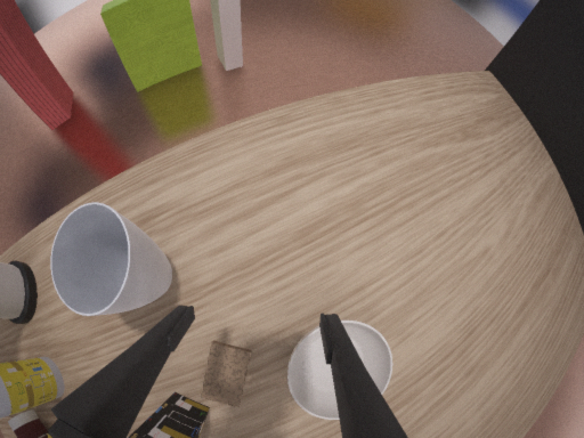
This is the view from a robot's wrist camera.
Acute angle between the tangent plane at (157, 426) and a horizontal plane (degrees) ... 90
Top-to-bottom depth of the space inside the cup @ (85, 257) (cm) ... 10.9
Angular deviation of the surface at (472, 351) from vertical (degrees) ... 90
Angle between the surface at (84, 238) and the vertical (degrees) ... 3
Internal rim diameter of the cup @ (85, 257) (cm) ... 7.6
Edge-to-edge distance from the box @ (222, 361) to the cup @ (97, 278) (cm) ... 6.6
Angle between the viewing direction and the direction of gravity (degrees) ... 18
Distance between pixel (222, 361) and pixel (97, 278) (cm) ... 14.2
